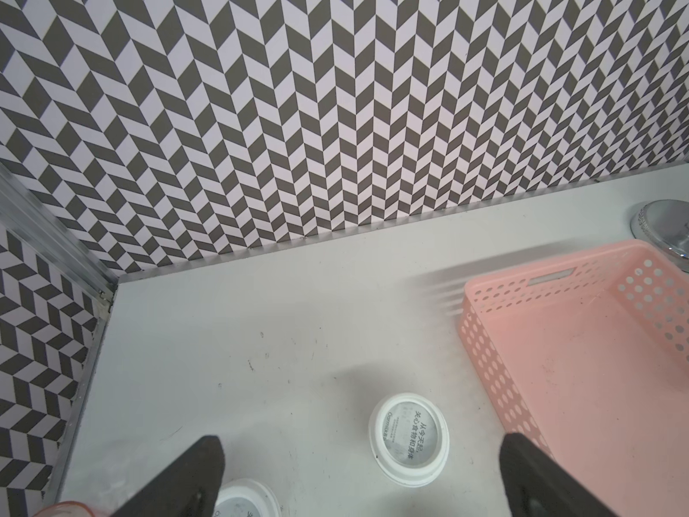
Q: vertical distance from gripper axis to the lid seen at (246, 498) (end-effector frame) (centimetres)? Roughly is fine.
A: Down by 16 cm.
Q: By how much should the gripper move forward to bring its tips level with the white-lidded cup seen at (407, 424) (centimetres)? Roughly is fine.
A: 12 cm.
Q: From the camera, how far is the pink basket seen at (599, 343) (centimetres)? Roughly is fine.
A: 38 cm.
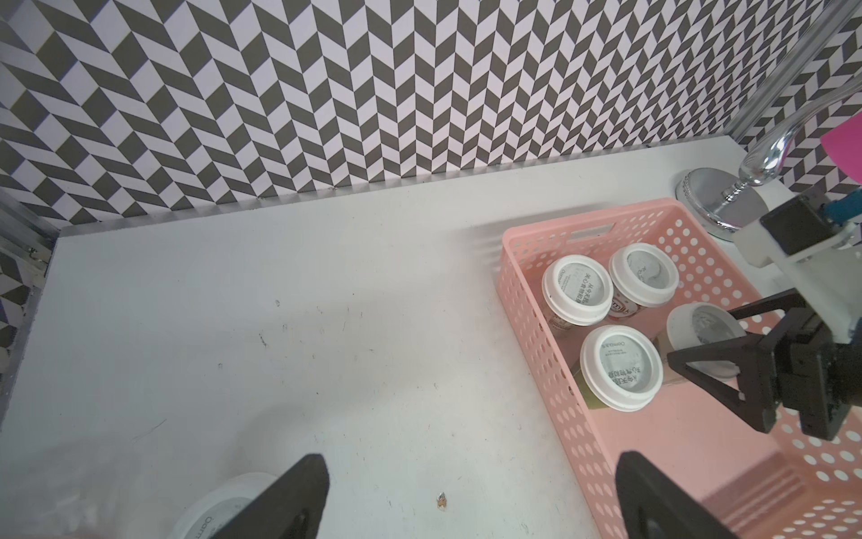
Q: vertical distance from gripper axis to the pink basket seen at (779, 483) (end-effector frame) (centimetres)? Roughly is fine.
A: Down by 22 cm.
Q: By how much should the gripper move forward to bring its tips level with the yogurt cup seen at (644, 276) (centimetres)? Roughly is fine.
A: 25 cm.
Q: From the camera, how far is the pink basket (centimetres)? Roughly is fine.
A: 31 cm.
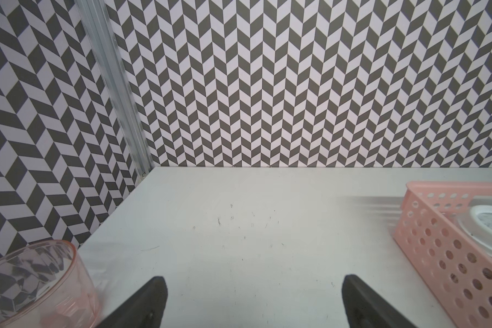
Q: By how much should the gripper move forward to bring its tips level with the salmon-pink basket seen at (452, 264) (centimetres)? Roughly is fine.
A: 6 cm.
